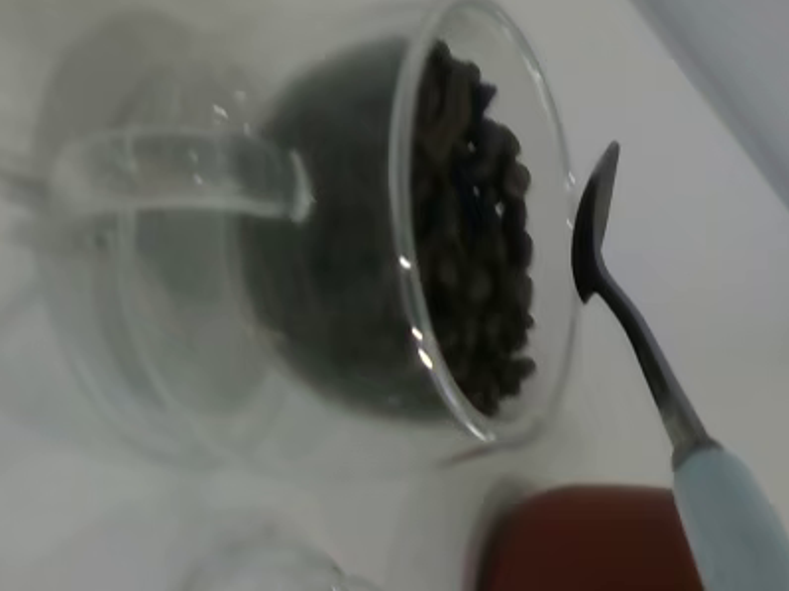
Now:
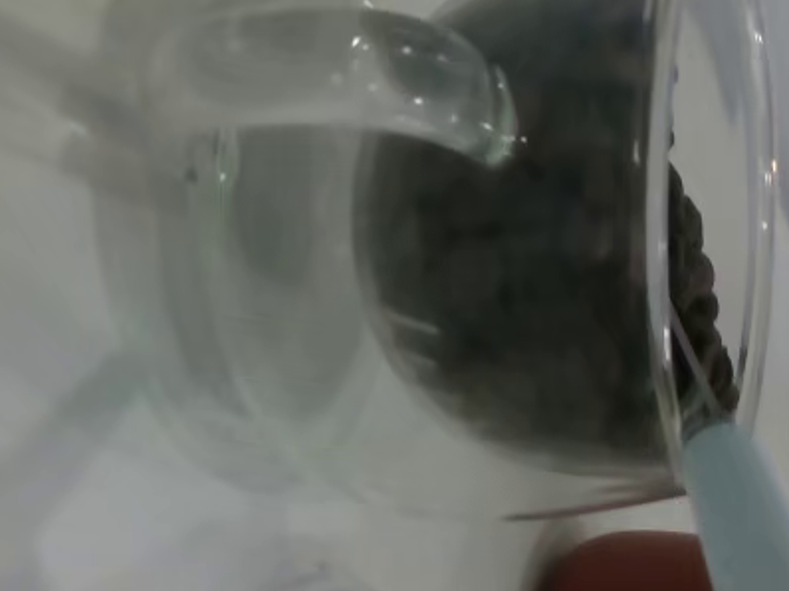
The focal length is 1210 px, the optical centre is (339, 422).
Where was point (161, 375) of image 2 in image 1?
[100, 387]
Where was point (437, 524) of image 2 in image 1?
[373, 488]
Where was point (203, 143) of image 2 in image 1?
[118, 208]
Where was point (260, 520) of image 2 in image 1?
[200, 493]
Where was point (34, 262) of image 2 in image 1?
out of view
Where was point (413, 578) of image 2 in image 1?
[353, 533]
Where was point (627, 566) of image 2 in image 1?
[558, 513]
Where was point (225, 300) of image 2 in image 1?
[150, 324]
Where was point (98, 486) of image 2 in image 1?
[54, 474]
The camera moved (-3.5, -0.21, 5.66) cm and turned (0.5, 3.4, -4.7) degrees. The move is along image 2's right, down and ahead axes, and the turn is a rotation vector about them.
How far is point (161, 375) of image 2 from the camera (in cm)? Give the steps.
Match in image 1: (100, 387)
Lens distortion: small
Corrected for the turn = (100, 387) rotated by (-0.5, -3.4, 4.7) degrees = (28, 374)
Disparity in x = 28 − 161 = -133 px
Pixels from centre = 28 − 339 = -311 px
Depth = (focal length × move right − pixels from centre × move ahead) ÷ disparity = (1210 × (-3.5) − (-311) × 5.66) ÷ (-133) = (-4235 − (-1760.26)) ÷ (-133) = -2474.74 ÷ (-133) = 18.6 cm
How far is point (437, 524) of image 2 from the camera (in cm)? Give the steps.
Match in image 1: (373, 488)
Lens distortion: small
Corrected for the turn = (373, 488) rotated by (-0.5, -3.4, 4.7) degrees = (295, 498)
Disparity in x = 295 − 437 = -142 px
Pixels from centre = 295 − 339 = -44 px
Depth = (focal length × move right − pixels from centre × move ahead) ÷ disparity = (1210 × (-3.5) − (-44) × 5.66) ÷ (-142) = (-4235 − (-249.04)) ÷ (-142) = -3985.96 ÷ (-142) = 28.1 cm
